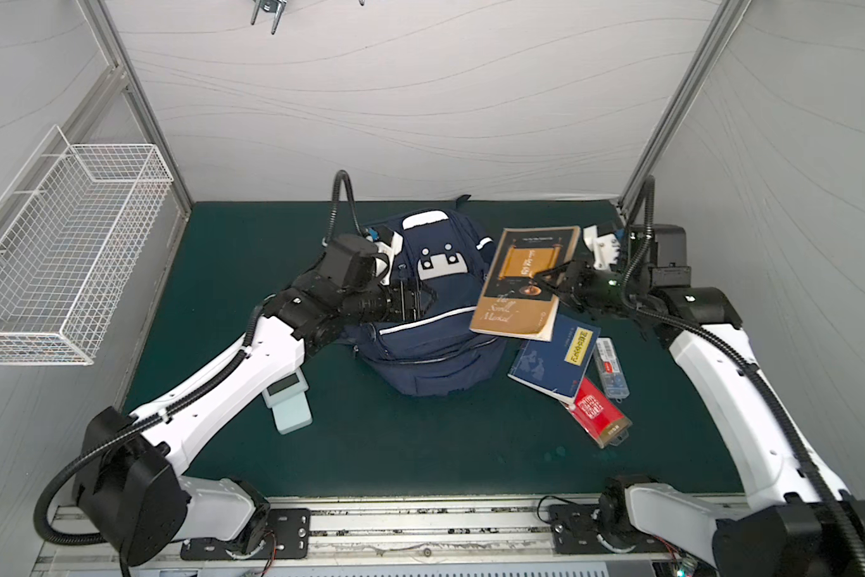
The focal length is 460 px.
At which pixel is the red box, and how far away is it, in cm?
(599, 417), 87.2 cm
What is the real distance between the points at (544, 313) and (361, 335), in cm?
39.1
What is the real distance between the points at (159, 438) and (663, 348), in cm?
55.3
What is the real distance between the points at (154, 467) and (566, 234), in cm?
65.4
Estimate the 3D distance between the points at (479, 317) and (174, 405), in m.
0.516
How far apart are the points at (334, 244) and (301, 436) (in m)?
0.450
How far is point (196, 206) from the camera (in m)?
1.246
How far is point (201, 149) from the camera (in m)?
1.133
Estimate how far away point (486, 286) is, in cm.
83.2
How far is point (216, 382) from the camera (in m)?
0.463
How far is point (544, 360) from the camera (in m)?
0.939
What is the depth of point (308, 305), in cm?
56.8
